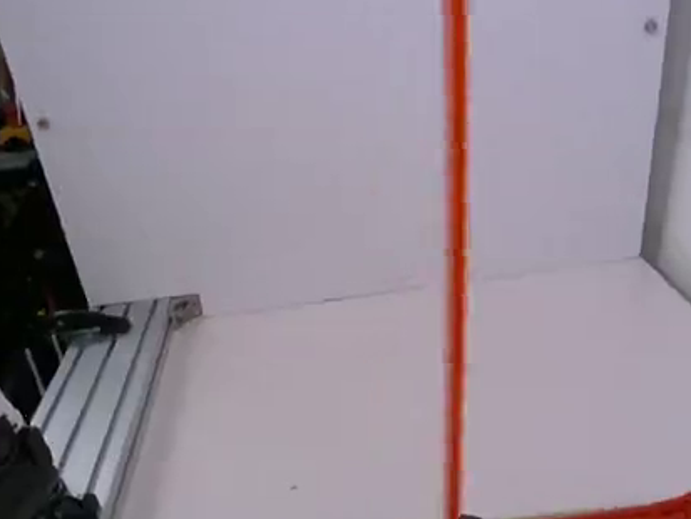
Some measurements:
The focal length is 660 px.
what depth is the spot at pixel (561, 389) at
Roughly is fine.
About 70cm.
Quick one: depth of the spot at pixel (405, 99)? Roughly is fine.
Roughly 82cm from the viewpoint.
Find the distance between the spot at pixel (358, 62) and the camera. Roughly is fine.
Estimated at 79cm.
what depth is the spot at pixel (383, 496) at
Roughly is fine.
It's roughly 59cm from the lens.
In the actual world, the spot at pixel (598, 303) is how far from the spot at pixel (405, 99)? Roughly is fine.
My estimate is 35cm.
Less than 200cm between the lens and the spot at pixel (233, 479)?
Yes.
